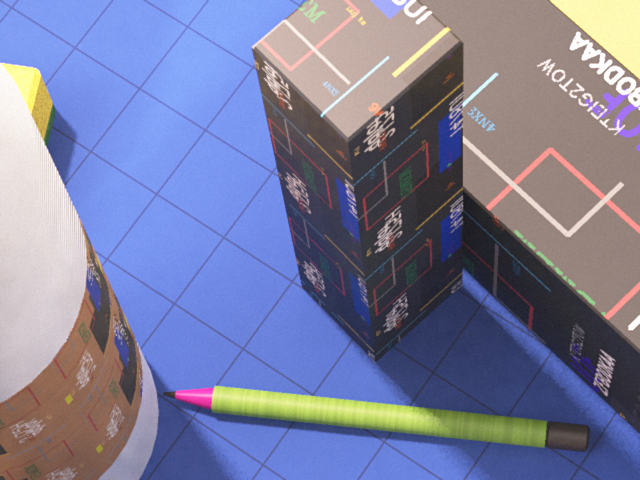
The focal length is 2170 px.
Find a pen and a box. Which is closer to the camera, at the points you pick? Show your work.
Pen: at (389, 417), depth ≈ 74.3 cm
Box: at (369, 159), depth ≈ 59.3 cm
Compare the depths: 59.3 < 74.3
Closer to the camera: box
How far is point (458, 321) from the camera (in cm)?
76.3
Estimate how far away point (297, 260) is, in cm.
74.1
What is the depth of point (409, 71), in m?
0.576
